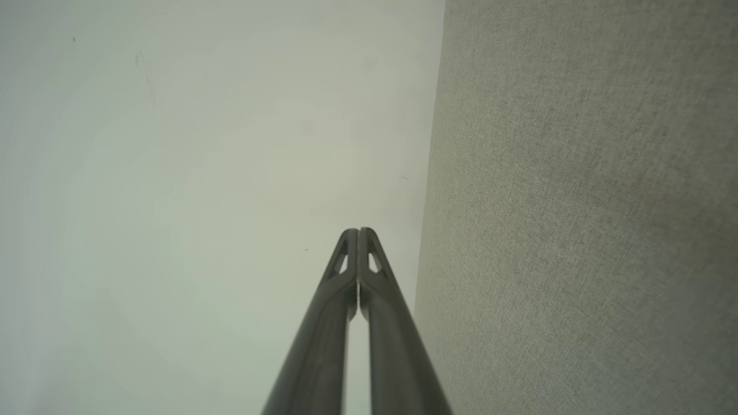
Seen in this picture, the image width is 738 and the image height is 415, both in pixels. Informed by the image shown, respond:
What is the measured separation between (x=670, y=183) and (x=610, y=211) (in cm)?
2.8

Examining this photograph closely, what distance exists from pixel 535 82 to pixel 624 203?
9.9 cm

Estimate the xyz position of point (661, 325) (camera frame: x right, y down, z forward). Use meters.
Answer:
(0.126, 0.041, 0.115)

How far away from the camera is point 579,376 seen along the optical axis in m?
0.156

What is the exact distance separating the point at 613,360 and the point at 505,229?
4.18 inches

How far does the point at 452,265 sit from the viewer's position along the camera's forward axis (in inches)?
12.67

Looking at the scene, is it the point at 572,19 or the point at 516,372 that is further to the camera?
the point at 516,372

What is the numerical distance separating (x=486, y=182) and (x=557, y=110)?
0.285 feet

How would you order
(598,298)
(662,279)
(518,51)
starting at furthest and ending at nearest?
(518,51)
(598,298)
(662,279)

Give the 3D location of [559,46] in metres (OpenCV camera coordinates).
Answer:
(0.111, -0.106, 0.158)

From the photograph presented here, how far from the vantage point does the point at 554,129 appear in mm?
166

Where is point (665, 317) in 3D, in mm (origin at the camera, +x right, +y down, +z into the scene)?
(126, 38, 113)

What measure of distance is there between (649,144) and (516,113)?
0.099m

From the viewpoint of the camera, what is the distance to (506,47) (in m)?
0.209

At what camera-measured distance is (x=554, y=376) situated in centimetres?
17.5

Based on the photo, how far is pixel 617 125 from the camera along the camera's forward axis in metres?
0.129

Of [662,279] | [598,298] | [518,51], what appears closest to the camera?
[662,279]

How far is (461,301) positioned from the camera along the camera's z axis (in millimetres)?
301

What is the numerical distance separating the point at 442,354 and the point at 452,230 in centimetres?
16.4

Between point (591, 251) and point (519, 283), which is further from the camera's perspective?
point (519, 283)

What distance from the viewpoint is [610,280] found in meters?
0.136

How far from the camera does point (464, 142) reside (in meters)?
0.287

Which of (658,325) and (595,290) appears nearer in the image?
(658,325)
